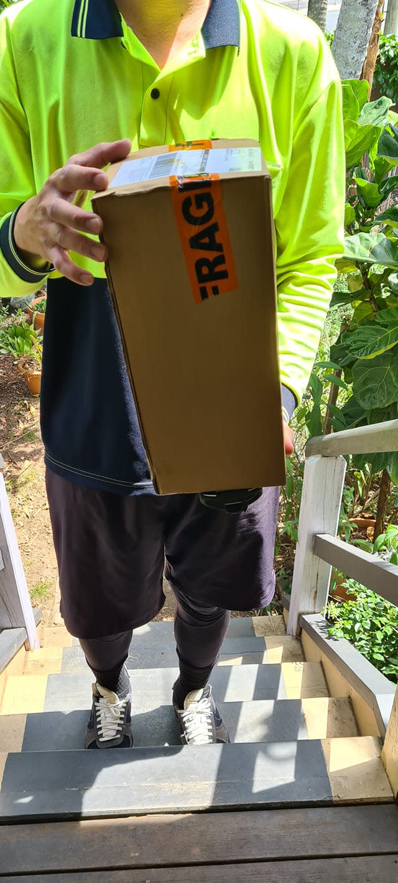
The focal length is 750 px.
Tell me the distance from the viewpoint to the cardboard box. In centimeters, please. Answer: 95.8
Is the breadth of the grey sneaker at <109, 721> smaller than 14 cm? Answer: Yes.
how long the cardboard box is? In centimeters, please. Answer: 44.1
How far is the orange fragile tape at <204, 235> from me, looking through this camera? In centimeters, please. Answer: 90.6
Can I get the width of the orange fragile tape at <204, 235>? In centimeters, please. Answer: 5.7
